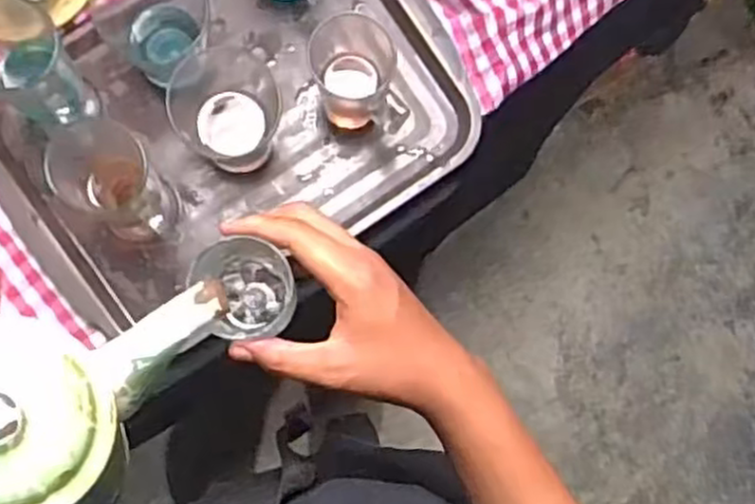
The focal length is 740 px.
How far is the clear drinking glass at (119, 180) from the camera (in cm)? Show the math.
Edge pixels: (70, 123), (149, 242)
True span ~ 12.7 cm
Apparent span = sqrt((149 - 70)**2 + (242 - 123)**2) = 143 px
Distance from the camera = focal length * true span / apparent span = 740 * 12.7 / 143 = 65.7 cm
